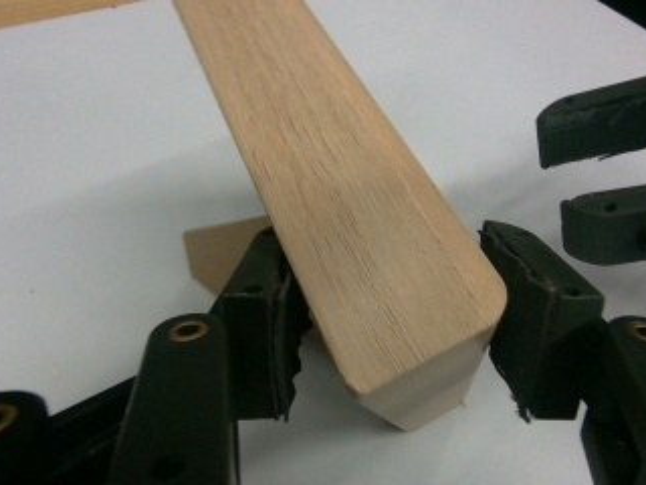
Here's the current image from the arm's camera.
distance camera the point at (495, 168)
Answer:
~25.3 centimeters
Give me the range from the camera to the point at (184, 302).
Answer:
~18.6 centimeters
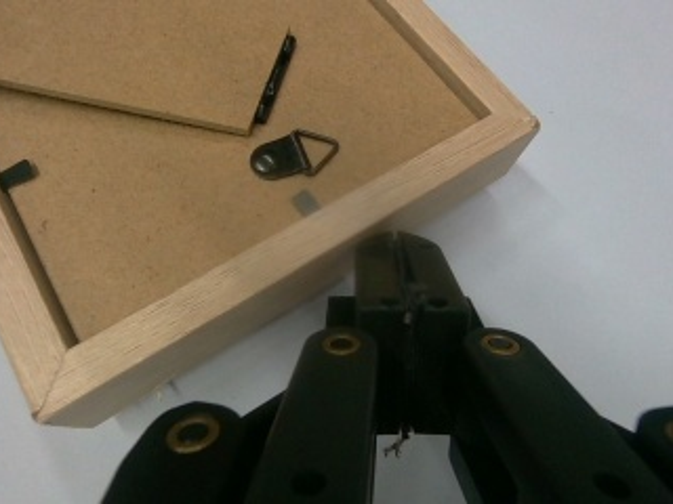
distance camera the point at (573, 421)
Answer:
~5.5 centimeters
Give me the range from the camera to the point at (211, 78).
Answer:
~10.6 centimeters
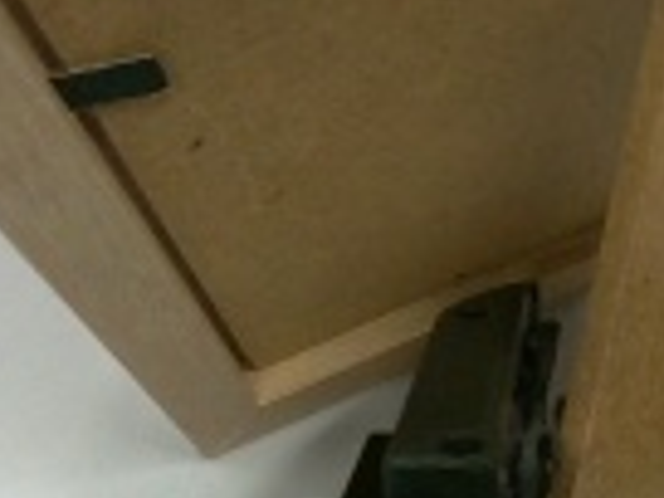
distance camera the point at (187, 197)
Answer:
~9.2 centimeters
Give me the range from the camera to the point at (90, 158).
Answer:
~8.4 centimeters
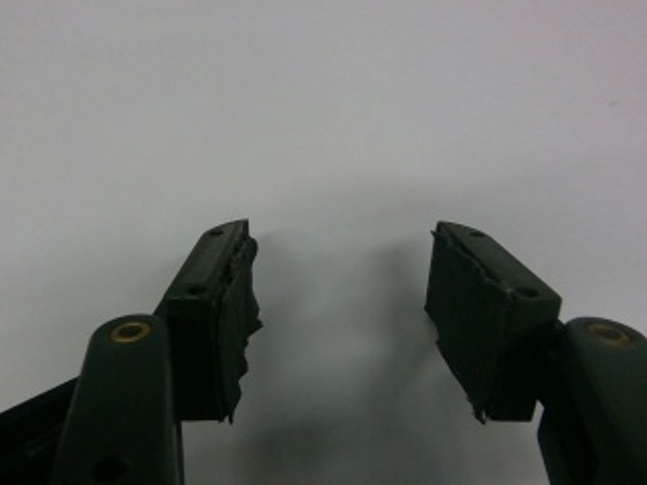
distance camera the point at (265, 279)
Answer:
~12.3 centimeters
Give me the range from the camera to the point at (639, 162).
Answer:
~13.2 centimeters
